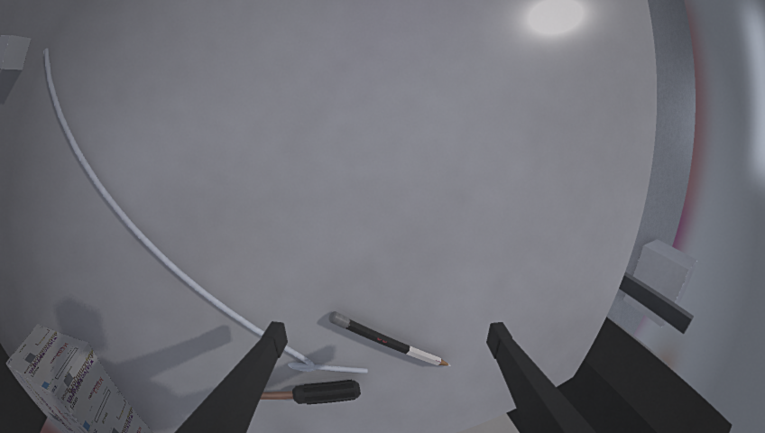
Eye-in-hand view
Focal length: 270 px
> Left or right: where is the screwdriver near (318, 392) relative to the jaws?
left
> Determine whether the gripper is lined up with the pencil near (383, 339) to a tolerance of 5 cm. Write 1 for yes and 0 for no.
1
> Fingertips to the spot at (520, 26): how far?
20.9 cm
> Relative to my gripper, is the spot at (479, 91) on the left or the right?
right
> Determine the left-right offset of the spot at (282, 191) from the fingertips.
5.6 cm left
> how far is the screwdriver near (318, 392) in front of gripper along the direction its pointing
3.4 cm
